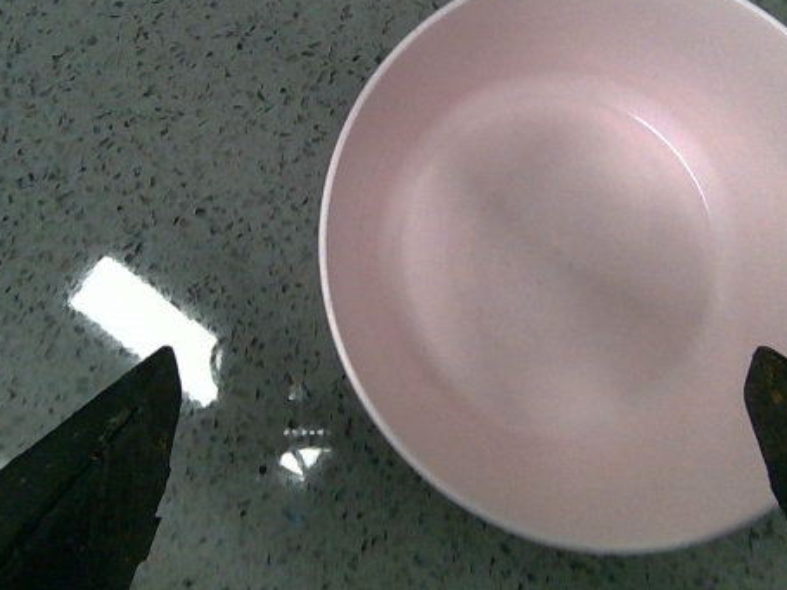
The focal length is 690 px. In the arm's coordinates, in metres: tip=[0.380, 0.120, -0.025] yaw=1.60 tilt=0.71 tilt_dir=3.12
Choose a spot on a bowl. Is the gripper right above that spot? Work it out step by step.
Bowl: pixel (606, 185)
Going straight down, the gripper lands at: (413, 356)
Error right in the image ≈ 0.051 m
Error up in the image ≈ 0.044 m
Image right, in the arm's axes = (cos(yaw), sin(yaw)) = (cos(1.60), sin(1.60)) = (-0.029, 1.000)
Image up, in the arm's axes = (-sin(yaw), cos(yaw)) = (-1.000, -0.029)
Move = error right * image right + error up * image up = 0.051 * (-0.029, 1.000) + 0.044 * (-1.000, -0.029) = (-0.045, 0.050) m
New position = tip + move = (0.380, 0.120) + (-0.045, 0.050) = (0.335, 0.170) m
Distance to move = sqrt((-0.045)^2 + 0.050^2) = 0.067 m
Lined up (within 0.02 m)? 0.067 >= 0.02, so no
